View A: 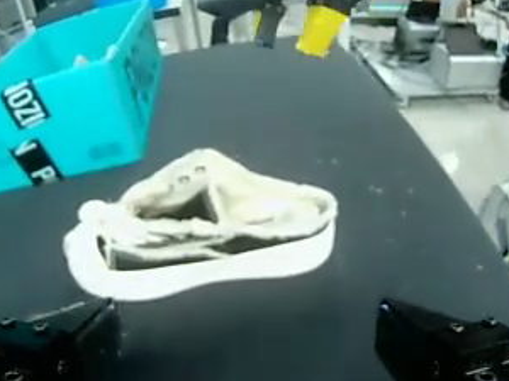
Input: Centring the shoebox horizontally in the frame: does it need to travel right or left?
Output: right
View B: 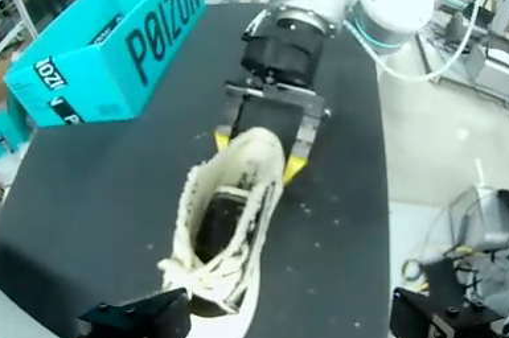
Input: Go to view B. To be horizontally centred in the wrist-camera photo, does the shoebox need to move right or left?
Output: right
